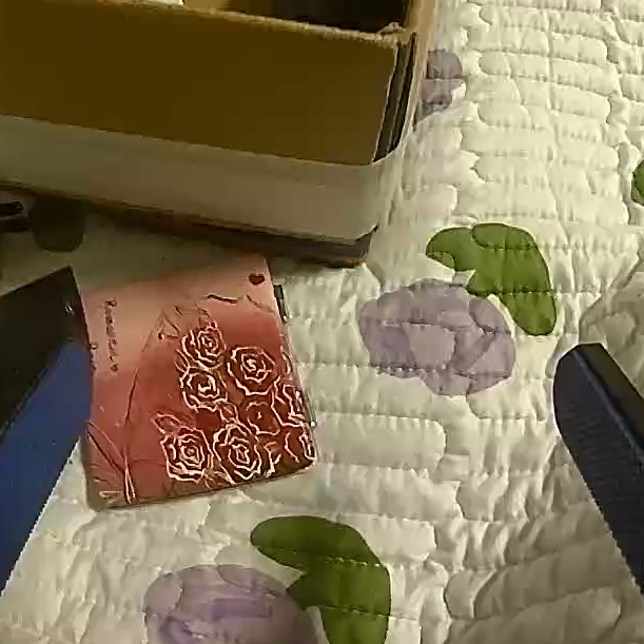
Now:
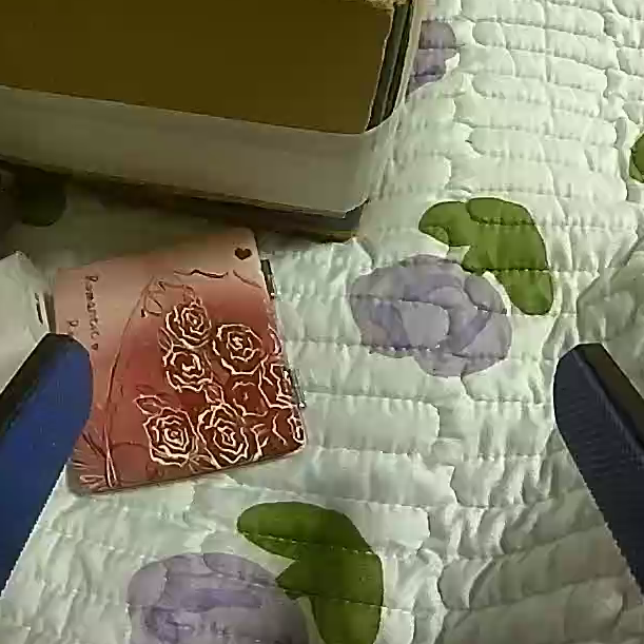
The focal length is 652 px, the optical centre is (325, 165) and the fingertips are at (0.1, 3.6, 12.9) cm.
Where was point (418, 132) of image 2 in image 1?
[425, 161]
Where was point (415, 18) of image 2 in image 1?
[420, 54]
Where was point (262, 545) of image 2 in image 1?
[275, 557]
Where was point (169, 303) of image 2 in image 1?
[185, 326]
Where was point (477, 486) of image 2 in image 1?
[482, 500]
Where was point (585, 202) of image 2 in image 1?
[587, 226]
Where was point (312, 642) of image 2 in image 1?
out of view
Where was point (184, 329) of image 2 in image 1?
[200, 351]
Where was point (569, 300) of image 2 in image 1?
[571, 321]
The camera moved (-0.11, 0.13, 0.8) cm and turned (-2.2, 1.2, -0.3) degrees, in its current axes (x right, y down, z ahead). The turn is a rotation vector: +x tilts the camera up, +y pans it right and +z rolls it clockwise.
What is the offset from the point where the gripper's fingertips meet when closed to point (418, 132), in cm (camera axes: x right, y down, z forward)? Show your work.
Match in image 1: (425, 161)
Lens distortion: small
Without the rotation = (425, 161) rotated by (2.2, -1.2, 0.3) degrees = (411, 136)
Parallax in x = 411 − 418 = -7 px, too small to triangulate
Depth ≈ 22.8 cm
Right of the camera = (x − centre x) × depth / focal length = (418 − 325) × 22.8 / 652 = 3.3 cm
Down from the camera = (y − centre y) × depth / focal length = (132 − 165) × 22.8 / 652 = -1.2 cm
Offset = (right, down, depth) − fingertips = (3.3, -1.2, 22.8) − (0.1, 3.6, 12.9) = (3.2, -4.8, 9.9) cm
Between the fingers? no
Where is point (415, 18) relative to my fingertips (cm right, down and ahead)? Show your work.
Match in image 1: (420, 54)
Lens distortion: too large to triangulate
Depth ≈ 14.2 cm
Right of the camera = (x − centre x) × depth / focal length = (415 − 325) × 14.2 / 652 = 2.0 cm
Down from the camera = (y − centre y) × depth / focal length = (18 − 165) × 14.2 / 652 = -3.2 cm
Offset = (right, down, depth) − fingertips = (2.0, -3.2, 14.2) − (0.1, 3.6, 12.9) = (1.9, -6.8, 1.3) cm
Between the fingers? no
